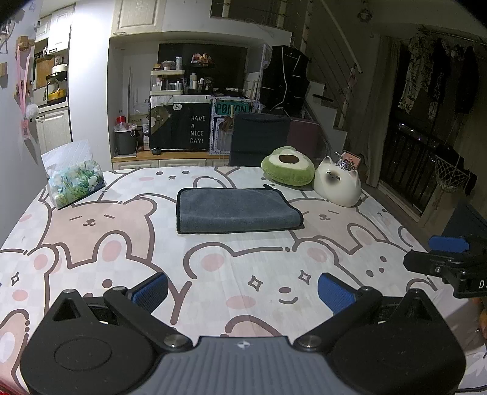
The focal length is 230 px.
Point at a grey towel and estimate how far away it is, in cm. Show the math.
Position in the image: (203, 210)
Endpoints: (176, 211), (294, 207)
Apparent span = sqrt((294 - 176)^2 + (211 - 207)^2) = 118 px
Actual span: about 29.4 cm
Distance = focal length * actual span / apparent span = 230 * 29.4 / 118 = 57.3 cm
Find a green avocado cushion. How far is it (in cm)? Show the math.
Position in the image: (286, 165)
Endpoints: (270, 154), (310, 182)
Apparent span = sqrt((310 - 270)^2 + (182 - 154)^2) = 49 px
Actual span: about 15.9 cm
Distance = focal length * actual span / apparent span = 230 * 15.9 / 49 = 74.6 cm
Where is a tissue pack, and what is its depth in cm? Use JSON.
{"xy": [71, 184], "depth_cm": 49.5}
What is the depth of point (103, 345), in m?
0.050
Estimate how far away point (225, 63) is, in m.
2.001
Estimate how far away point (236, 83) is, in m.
2.177
